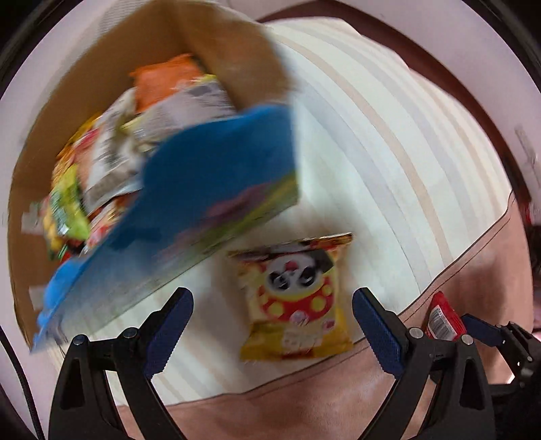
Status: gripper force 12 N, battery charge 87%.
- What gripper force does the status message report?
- The status message reports a gripper force of 12 N.
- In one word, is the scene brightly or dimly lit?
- Brightly
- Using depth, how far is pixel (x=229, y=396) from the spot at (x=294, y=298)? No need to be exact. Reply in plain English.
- 125 mm or so.
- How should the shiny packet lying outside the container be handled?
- It should be grasped gently so that the wrapper and its contents are not crushed.
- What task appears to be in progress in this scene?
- Packaged items appear to be being moved between the table and an open container.
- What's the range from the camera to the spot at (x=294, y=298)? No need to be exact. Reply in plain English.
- It's roughly 121 mm from the lens.
